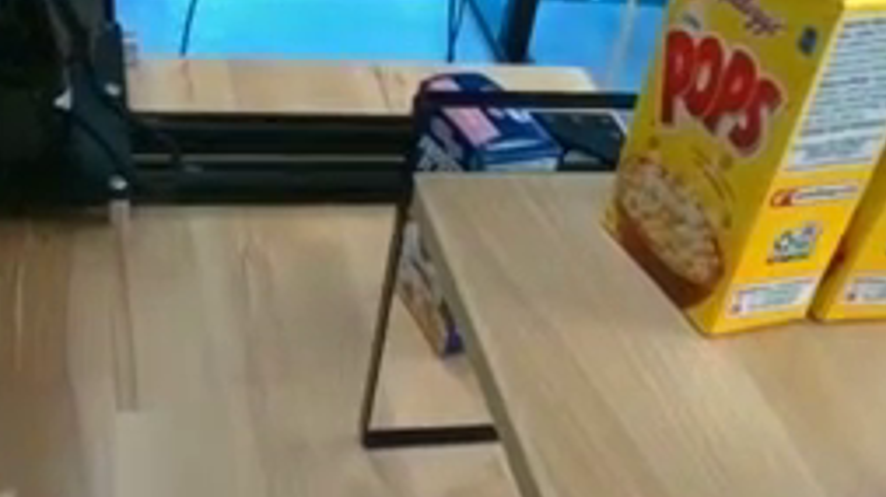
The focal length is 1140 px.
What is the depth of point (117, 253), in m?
0.628
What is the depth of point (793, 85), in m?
0.328
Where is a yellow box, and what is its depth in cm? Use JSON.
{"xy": [803, 8], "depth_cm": 31.7}
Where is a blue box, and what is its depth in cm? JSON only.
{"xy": [492, 138], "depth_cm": 52.1}
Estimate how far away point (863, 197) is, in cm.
37.3
